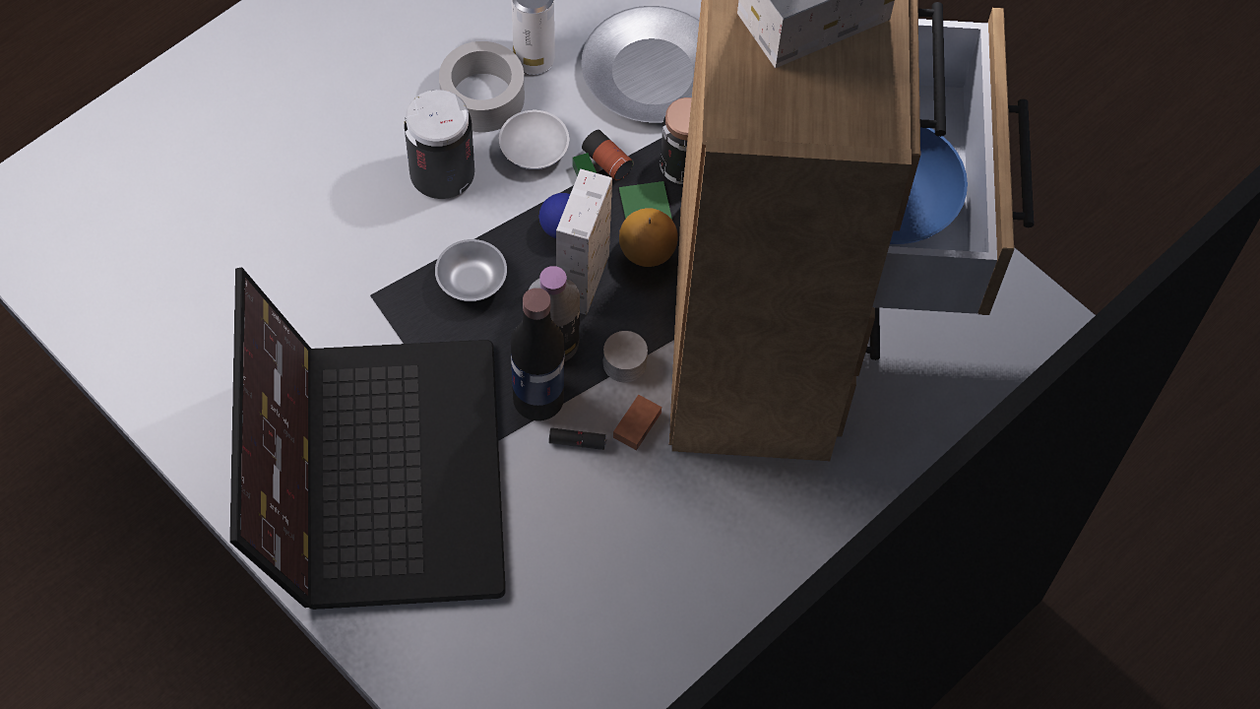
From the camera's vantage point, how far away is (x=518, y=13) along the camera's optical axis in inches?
97.91

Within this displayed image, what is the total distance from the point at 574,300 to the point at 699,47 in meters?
0.357

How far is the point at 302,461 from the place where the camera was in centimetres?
227.9

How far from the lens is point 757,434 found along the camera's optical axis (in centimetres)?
229.0

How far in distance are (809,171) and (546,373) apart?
1.769ft

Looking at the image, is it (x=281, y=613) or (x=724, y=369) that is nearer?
(x=724, y=369)

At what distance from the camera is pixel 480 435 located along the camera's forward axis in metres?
2.329

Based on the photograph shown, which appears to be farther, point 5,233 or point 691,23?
point 691,23

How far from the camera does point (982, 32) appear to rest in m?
2.113

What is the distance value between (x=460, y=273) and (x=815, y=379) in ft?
1.660

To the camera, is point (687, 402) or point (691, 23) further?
point (691, 23)

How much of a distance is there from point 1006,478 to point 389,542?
690 millimetres

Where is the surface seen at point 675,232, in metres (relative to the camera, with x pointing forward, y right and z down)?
(2.427, 0.055, -0.147)

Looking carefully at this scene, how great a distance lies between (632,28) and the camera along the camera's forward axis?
2.619m

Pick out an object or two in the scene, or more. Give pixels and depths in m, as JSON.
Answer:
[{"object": "plate", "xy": [642, 61], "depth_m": 2.602}, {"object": "bottle", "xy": [537, 359], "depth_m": 2.227}]

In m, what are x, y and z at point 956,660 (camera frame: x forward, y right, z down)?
(2.806, 0.455, 0.426)

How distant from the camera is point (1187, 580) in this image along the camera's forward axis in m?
3.095

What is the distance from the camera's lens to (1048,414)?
6.540 feet
